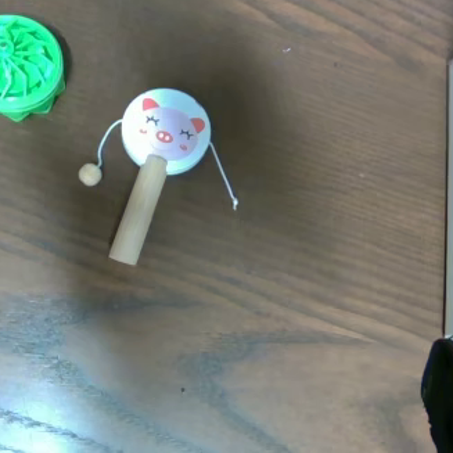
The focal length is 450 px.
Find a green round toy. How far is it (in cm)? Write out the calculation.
Location: (10, 58)
Endpoints: (11, 15), (11, 118)
Size in pixels = 118 - 15 = 103 px
Real size ~ 5.3 cm
Depth = focal length * real size / size in pixels = 450 * 5.3 / 103 = 23.2 cm
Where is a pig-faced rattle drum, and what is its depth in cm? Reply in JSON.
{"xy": [166, 128], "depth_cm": 25.1}
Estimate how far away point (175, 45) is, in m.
0.273
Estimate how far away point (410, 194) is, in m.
0.285
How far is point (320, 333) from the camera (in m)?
0.257
